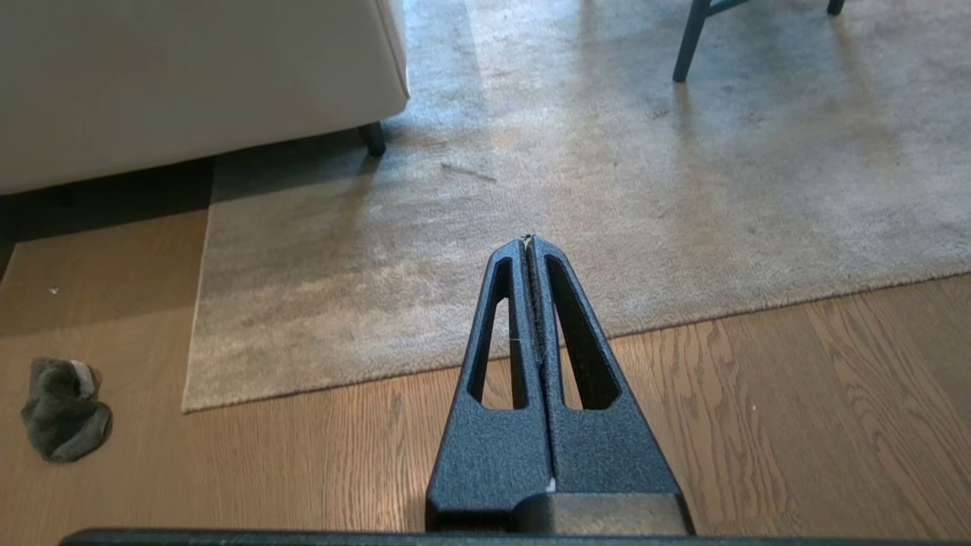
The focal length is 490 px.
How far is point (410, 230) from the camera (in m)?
0.874
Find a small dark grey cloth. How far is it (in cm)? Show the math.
Pixel: (64, 410)
Edge pixels: (56, 462), (78, 361)
Apparent size = √((78 − 56)² + (462 − 361)²) = 103 px
Real size ≈ 15.4 cm
Distance from the camera = focal length × real size / apparent size = 490 × 15.4 / 103 = 73.3 cm
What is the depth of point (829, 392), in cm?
69.0
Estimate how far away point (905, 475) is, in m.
0.639
